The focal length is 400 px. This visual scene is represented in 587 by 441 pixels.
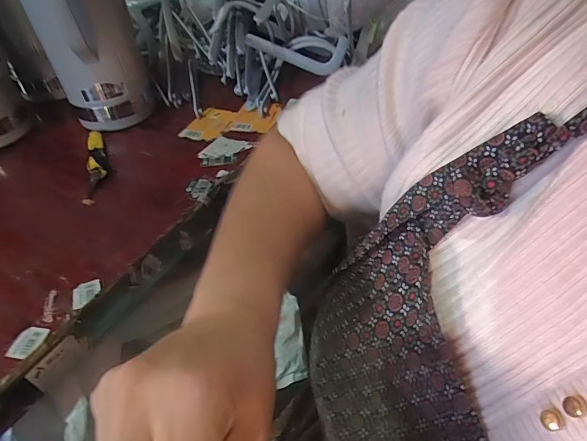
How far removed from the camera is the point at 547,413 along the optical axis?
6.28 inches

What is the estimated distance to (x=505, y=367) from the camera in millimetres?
176

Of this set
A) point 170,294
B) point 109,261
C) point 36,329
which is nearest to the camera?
point 36,329

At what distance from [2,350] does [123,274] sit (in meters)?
0.130

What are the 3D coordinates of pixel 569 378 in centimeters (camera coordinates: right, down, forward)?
(11.1, 6.3, 15.9)

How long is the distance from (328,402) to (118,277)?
32.0cm

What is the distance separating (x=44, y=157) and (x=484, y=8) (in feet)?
2.231

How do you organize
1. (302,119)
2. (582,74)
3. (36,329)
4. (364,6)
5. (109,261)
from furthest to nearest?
(364,6) > (109,261) > (36,329) > (302,119) > (582,74)

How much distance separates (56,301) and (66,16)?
0.386m

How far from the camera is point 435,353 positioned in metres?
0.191

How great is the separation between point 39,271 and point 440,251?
0.448 m

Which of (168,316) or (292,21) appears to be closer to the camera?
(168,316)

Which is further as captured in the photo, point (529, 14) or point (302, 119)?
point (302, 119)

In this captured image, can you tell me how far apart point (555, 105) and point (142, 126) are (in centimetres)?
62.8

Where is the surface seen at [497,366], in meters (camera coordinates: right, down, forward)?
(0.092, 0.065, 0.178)

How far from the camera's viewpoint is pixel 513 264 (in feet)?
0.562

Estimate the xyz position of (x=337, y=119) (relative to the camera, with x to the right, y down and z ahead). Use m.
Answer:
(0.033, -0.075, 0.294)

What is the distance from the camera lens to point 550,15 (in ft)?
0.561

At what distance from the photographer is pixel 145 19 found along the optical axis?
76.9 centimetres

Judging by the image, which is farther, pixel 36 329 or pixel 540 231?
pixel 36 329

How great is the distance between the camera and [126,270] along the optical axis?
45.8 centimetres

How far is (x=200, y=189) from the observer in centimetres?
55.3

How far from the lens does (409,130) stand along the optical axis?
0.251 m
